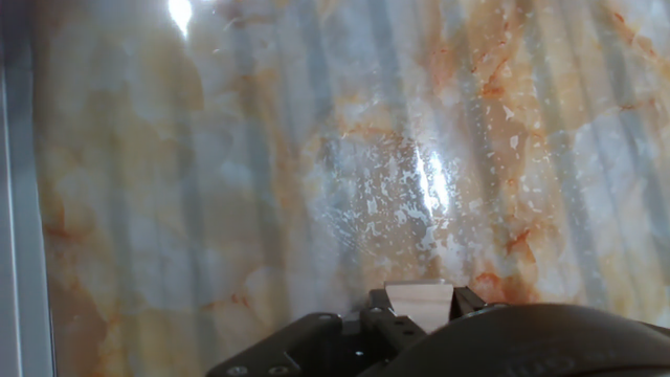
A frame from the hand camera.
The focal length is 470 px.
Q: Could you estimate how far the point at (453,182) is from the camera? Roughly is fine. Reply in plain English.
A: Relative to the camera, the point at (453,182) sits at a depth of 28 cm.
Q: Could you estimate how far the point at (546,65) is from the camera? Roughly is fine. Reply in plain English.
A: Relative to the camera, the point at (546,65) sits at a depth of 29 cm.
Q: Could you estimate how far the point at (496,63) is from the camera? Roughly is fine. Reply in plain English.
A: Relative to the camera, the point at (496,63) sits at a depth of 29 cm.
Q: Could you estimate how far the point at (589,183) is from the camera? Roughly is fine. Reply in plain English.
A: Relative to the camera, the point at (589,183) sits at a depth of 28 cm.
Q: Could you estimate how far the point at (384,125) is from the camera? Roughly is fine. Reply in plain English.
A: Relative to the camera, the point at (384,125) sits at a depth of 29 cm.
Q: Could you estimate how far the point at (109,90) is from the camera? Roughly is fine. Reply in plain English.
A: Relative to the camera, the point at (109,90) sits at a depth of 30 cm.
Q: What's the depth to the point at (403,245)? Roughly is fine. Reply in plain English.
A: The photo places the point at (403,245) at a depth of 28 cm.
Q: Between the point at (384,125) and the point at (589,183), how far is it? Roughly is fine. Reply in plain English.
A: The point at (589,183) and the point at (384,125) are 13 cm apart.
